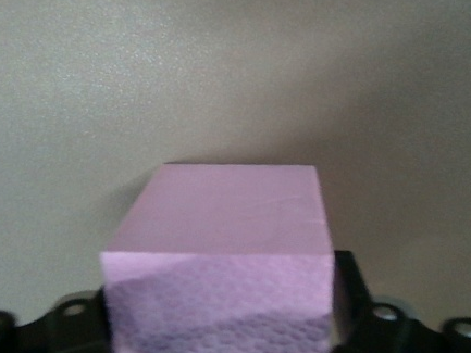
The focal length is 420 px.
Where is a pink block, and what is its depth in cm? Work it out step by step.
Position in the image: (219, 260)
Opposite edges: (103, 270), (332, 270)
Span in the image = 332 - 103 = 229 px
True span ~ 5.9 cm
Distance = focal length * true span / span in the image = 420 * 5.9 / 229 = 10.8 cm
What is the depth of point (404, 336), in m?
0.103
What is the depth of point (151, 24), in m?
0.149
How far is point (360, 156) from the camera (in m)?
0.162
